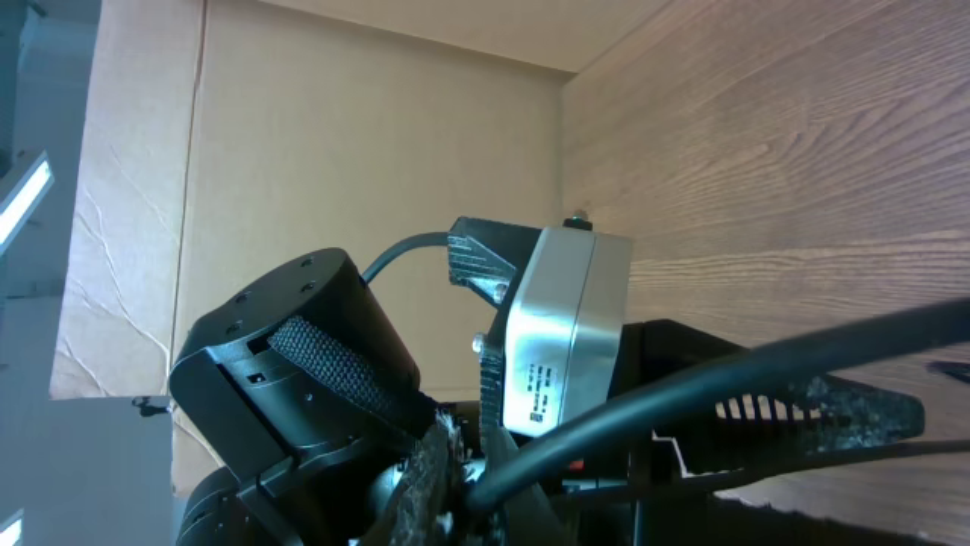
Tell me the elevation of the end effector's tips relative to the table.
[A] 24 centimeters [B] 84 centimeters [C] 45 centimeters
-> C
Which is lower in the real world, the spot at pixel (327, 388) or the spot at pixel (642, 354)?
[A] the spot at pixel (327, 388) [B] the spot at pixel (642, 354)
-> B
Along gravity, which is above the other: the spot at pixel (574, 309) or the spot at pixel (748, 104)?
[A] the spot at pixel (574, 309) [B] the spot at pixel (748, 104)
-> A
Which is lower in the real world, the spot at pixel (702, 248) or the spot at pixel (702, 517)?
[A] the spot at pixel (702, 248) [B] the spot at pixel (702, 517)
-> A
